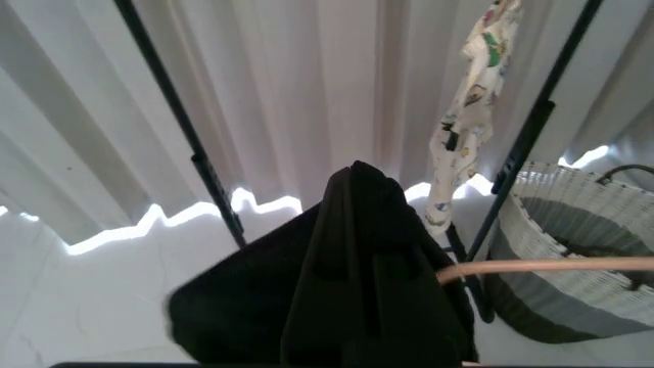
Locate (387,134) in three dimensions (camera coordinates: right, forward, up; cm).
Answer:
(22.4, 120.6, 18.8)

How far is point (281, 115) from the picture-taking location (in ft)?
3.53

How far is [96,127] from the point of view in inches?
39.99

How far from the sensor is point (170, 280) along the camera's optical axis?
49.09 inches

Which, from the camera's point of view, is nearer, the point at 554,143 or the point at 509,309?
the point at 509,309

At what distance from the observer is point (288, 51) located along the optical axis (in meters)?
0.92

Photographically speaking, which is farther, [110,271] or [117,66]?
[110,271]

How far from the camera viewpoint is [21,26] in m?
0.77

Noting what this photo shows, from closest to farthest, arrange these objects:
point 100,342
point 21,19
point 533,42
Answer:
point 21,19 < point 533,42 < point 100,342

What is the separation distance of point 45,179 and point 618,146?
2.32 metres

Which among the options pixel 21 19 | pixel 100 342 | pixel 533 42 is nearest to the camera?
pixel 21 19

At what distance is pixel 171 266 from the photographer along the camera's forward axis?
128.1 centimetres

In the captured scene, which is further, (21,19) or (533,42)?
(533,42)

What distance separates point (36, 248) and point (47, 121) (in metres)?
0.72

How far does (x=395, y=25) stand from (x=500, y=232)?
66.9cm

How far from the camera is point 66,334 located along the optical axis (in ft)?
3.77

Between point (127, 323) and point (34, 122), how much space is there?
721 millimetres

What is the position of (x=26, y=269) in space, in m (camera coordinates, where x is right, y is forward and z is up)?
(-1.181, 1.290, -0.326)

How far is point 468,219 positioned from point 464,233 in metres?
0.07

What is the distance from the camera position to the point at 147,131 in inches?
41.08

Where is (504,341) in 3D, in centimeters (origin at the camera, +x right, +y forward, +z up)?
(57.3, 106.1, -50.0)

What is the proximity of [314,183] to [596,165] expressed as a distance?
1.26 metres

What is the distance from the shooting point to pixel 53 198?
3.848 feet
